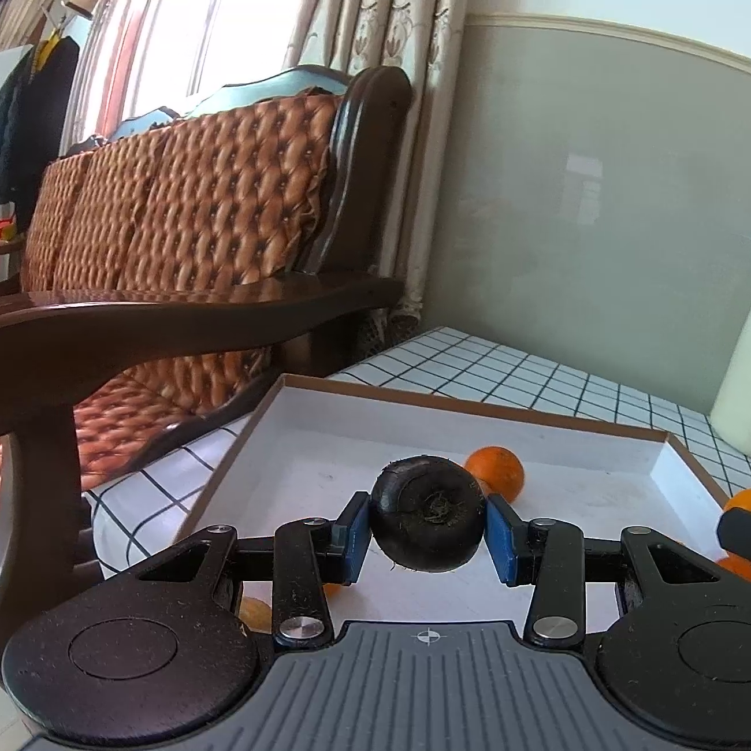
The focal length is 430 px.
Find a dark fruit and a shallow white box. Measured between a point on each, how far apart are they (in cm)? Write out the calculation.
Dark fruit: at (427, 512), depth ≈ 13.3 cm
Shallow white box: at (318, 442), depth ≈ 31.4 cm
Difference in the image plane ≈ 8.2 cm
Depth difference = 31.4 - 13.3 = 18.1 cm
Straight-line distance = √(difference in the image plane² + depth difference²) = √(8.2² + 18.1²) = 19.9 cm
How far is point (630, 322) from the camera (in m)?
0.579
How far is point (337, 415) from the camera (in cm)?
31.8
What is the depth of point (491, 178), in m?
0.601
